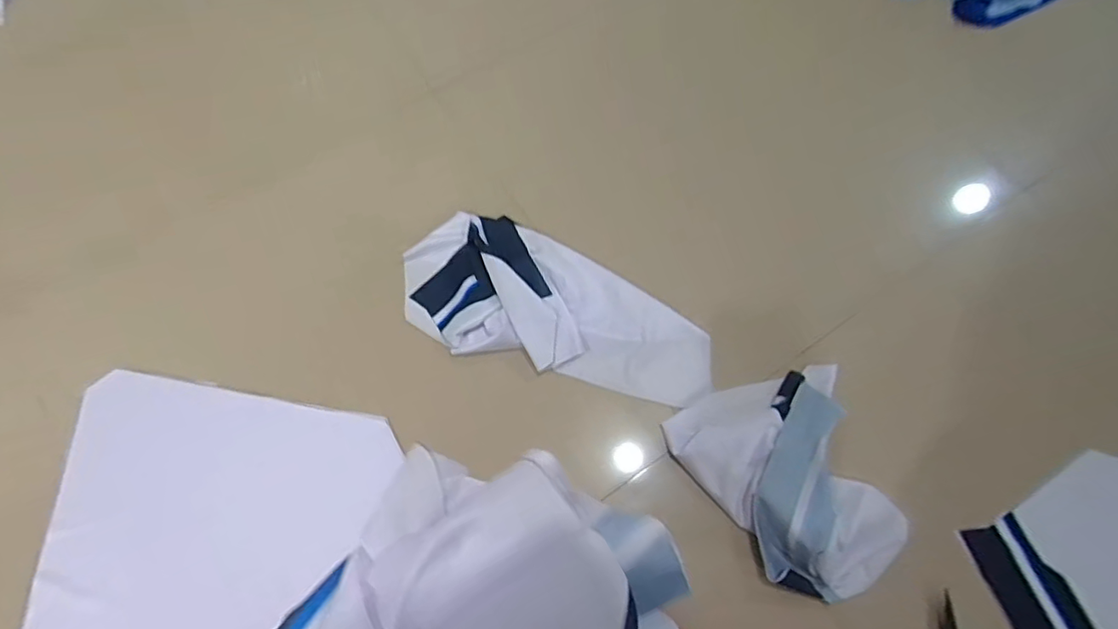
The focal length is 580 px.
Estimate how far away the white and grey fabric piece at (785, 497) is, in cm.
64.5
